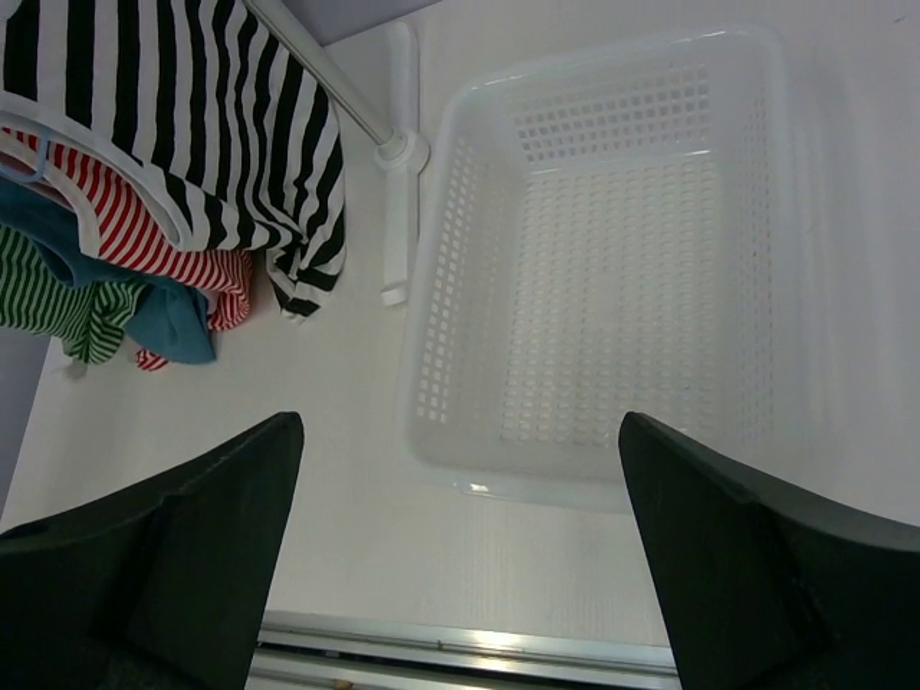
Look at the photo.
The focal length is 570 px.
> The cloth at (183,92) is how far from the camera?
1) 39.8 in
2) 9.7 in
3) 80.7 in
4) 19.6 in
4)
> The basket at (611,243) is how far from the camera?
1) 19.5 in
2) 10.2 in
1)
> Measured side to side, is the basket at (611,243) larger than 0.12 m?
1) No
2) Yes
2)
